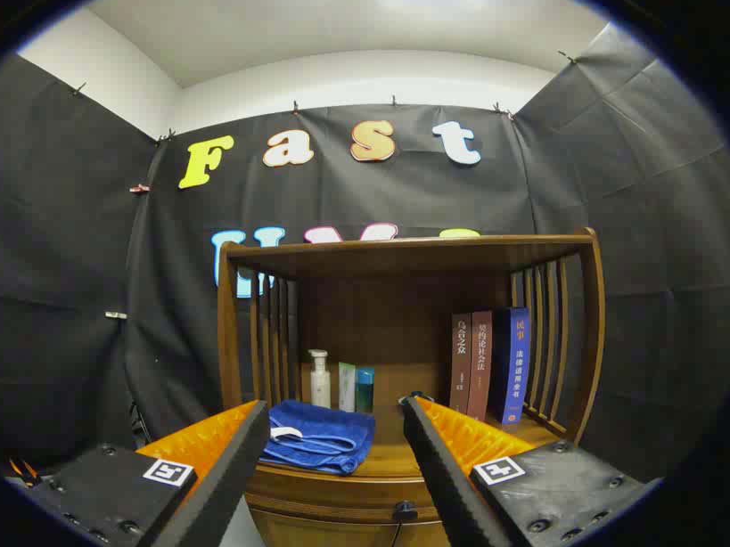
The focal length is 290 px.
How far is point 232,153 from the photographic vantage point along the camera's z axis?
4.153 ft

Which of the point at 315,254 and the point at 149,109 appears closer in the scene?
the point at 315,254

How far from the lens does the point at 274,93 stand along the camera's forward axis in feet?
4.64

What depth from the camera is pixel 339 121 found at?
1.28 metres

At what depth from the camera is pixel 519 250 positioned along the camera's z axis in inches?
16.19

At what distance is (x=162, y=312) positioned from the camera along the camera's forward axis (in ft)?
3.52

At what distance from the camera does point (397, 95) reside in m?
1.34

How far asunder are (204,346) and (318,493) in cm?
96.5

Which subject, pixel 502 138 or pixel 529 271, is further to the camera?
pixel 502 138

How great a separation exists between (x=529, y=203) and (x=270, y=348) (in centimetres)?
121.3

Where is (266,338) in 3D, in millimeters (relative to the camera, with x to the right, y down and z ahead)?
(-183, 139, 513)

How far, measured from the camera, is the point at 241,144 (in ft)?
4.19

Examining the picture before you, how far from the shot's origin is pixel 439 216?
3.743 feet

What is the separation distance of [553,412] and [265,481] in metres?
0.51

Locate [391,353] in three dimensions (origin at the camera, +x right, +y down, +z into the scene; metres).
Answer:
(0.068, 0.221, 0.684)

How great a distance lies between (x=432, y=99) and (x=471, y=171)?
24.04 inches

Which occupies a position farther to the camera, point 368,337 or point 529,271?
point 368,337

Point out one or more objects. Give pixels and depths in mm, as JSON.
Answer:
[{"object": "countertop", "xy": [398, 459], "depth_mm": 371}]
